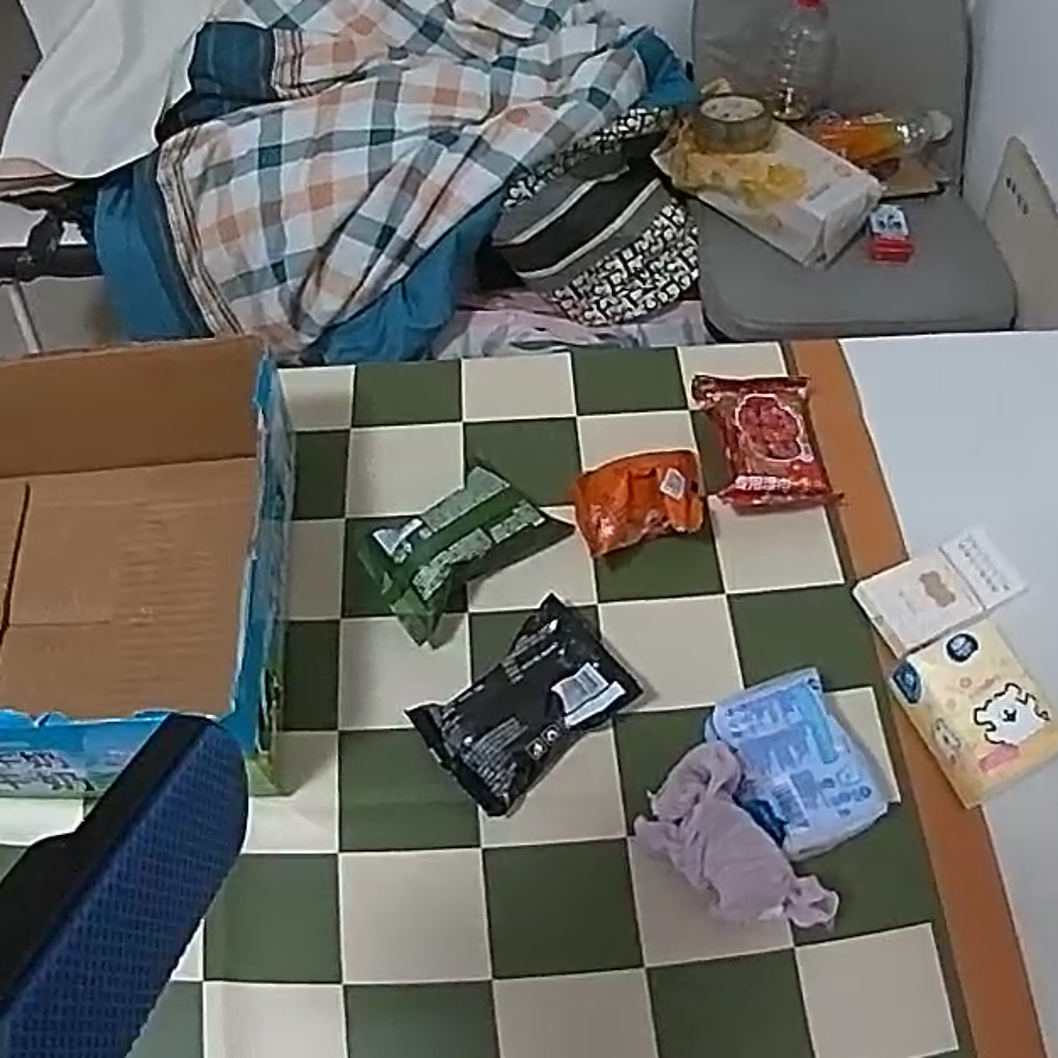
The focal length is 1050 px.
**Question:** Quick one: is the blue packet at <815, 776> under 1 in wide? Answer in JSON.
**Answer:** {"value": false}

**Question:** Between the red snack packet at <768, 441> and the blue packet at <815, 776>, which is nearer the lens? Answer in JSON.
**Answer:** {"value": "blue packet"}

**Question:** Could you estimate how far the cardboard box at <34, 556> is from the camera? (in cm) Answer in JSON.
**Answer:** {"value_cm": 59.5}

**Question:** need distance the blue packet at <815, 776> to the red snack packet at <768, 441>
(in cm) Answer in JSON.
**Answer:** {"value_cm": 23.2}

